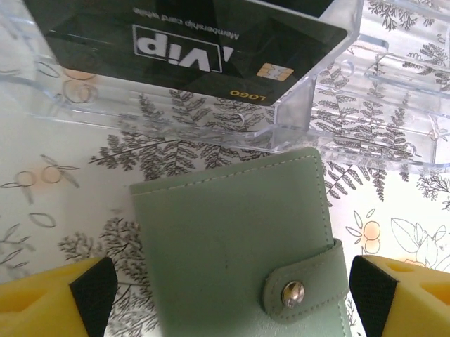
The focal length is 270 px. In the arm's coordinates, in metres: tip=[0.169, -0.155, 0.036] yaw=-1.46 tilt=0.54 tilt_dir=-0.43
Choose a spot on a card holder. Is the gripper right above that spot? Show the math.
Card holder: pixel (244, 256)
Going straight down, the gripper lands at: (232, 268)
Gap right in the picture ≈ 0.005 m
Gap up in the picture ≈ 0.005 m
Picture right, in the arm's axes = (cos(yaw), sin(yaw)) = (cos(-1.46), sin(-1.46)) = (0.111, -0.994)
Picture up, in the arm's axes = (-sin(yaw), cos(yaw)) = (0.994, 0.111)
Move = gap right · picture right + gap up · picture up = 0.005 · (0.111, -0.994) + 0.005 · (0.994, 0.111) = (0.006, -0.004) m
Target = tip + move = (0.169, -0.155) + (0.006, -0.004) = (0.175, -0.159) m
Length of the move = √(0.006² + (-0.004)²) = 0.007 m
Lined up (within 0.02 m)? 0.007 < 0.02, so yes
